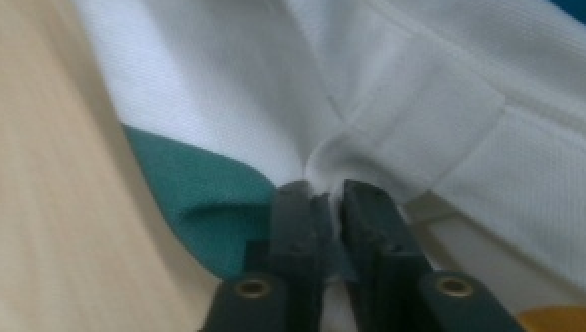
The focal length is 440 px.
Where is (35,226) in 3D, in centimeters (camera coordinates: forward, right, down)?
(13.2, -8.0, 1.9)

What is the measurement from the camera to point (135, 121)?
11.4 cm

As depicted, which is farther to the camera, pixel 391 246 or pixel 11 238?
pixel 11 238

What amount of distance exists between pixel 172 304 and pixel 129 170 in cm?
4.7

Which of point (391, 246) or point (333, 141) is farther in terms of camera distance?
point (333, 141)

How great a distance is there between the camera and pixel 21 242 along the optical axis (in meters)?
0.130

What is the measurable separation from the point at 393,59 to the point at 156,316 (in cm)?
9.4

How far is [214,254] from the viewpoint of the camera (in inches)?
3.96

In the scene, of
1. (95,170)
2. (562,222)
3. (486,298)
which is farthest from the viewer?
(95,170)

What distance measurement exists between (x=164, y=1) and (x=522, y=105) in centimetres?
10.4

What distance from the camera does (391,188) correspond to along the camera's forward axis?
0.349 ft

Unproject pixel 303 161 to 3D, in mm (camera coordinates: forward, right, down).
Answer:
(113, 3, -1)

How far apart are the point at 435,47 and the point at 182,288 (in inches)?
3.58

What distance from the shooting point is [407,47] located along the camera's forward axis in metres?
0.105

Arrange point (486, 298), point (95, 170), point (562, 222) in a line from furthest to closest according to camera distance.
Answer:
point (95, 170)
point (562, 222)
point (486, 298)

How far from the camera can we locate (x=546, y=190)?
97mm

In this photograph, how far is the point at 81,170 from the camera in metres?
0.140

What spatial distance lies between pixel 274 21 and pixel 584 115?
0.083 meters

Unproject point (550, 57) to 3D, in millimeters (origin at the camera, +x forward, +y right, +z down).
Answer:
(96, 56, -23)

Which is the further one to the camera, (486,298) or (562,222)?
(562,222)

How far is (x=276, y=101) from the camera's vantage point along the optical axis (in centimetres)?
12.3

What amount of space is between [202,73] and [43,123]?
63mm

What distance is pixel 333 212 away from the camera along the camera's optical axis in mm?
97
